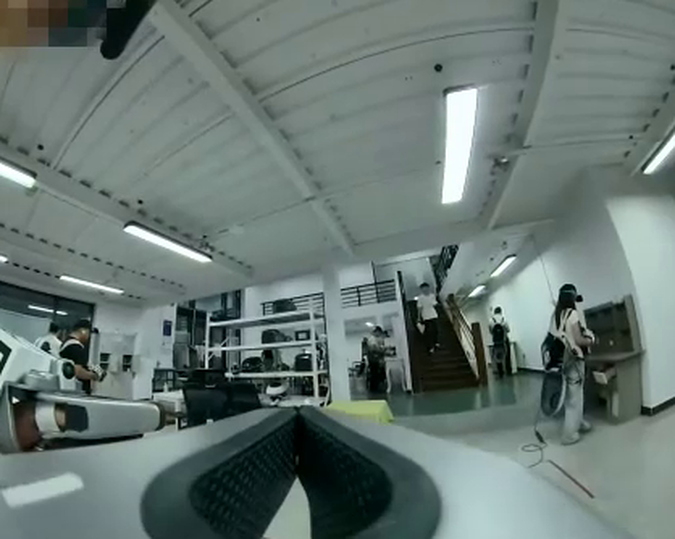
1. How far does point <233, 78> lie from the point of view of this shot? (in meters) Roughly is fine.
about 1.30 m
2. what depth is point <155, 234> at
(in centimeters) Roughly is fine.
about 228 cm
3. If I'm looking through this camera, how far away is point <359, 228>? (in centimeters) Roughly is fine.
about 362 cm
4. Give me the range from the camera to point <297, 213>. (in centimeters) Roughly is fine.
about 311 cm
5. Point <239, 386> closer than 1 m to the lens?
no
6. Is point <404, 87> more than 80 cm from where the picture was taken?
yes
